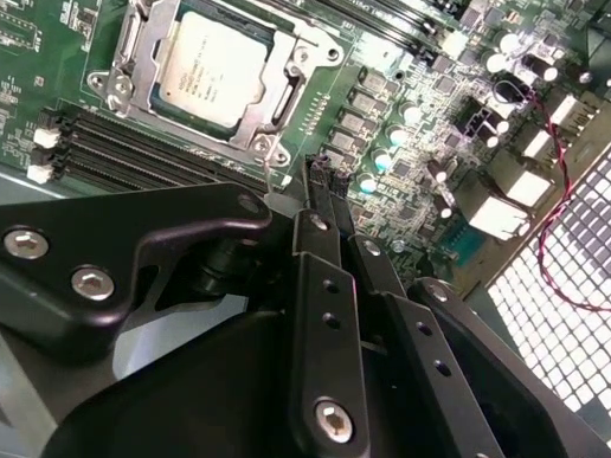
- estimated depth of the point at (x=535, y=296) (cm): 20.9
- depth reading for the point at (x=513, y=395) (cm): 9.9
- the point at (x=110, y=195) depth (from camera) (cm): 9.0
- the point at (x=1, y=109) depth value (cm): 21.6
- depth reading for the point at (x=606, y=154) (cm): 19.9
- point-to-point distance the point at (x=110, y=195)–the point at (x=123, y=230) (cm): 1.1
- the point at (x=536, y=341) camera range (cm): 20.0
- the point at (x=123, y=230) range from camera (cm): 8.3
